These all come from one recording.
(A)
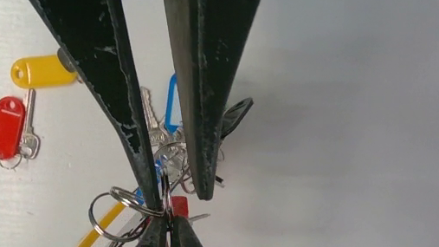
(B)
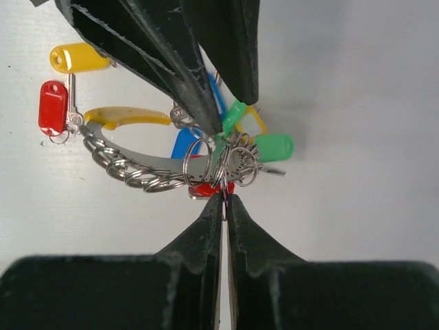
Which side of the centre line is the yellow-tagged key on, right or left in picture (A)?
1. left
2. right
1.
